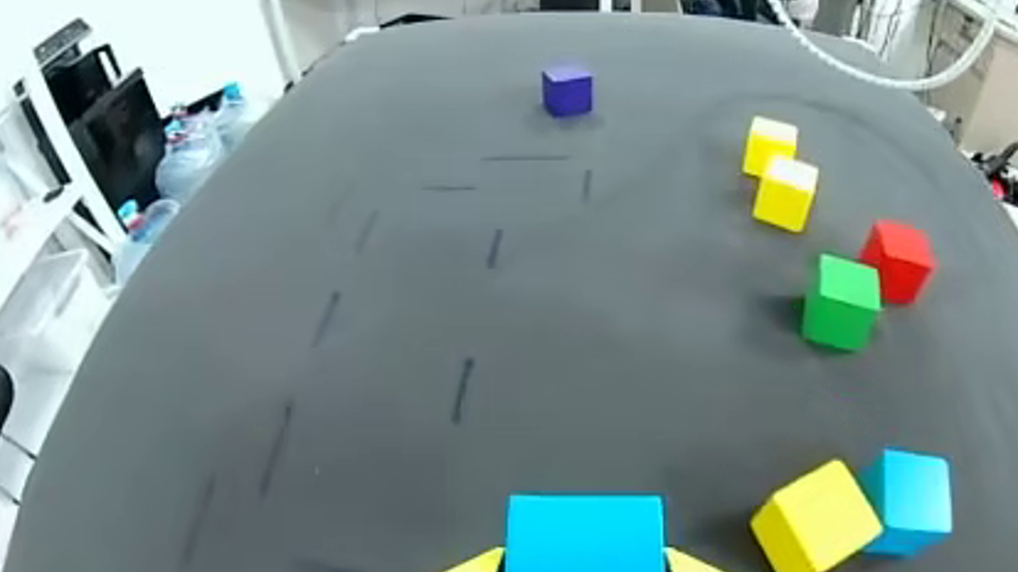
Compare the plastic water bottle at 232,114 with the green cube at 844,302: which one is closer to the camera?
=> The green cube.
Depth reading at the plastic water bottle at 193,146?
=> 1174 mm.
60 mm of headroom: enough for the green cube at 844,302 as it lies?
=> Yes.
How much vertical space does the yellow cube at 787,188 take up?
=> 31 mm.
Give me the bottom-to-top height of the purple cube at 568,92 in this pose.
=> 30 mm.
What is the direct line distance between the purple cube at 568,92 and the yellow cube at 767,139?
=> 152 mm.
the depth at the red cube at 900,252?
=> 226 mm.
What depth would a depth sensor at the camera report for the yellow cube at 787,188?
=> 262 mm.
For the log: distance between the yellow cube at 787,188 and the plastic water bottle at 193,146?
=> 1703 mm.
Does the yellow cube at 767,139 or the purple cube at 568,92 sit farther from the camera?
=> The purple cube.
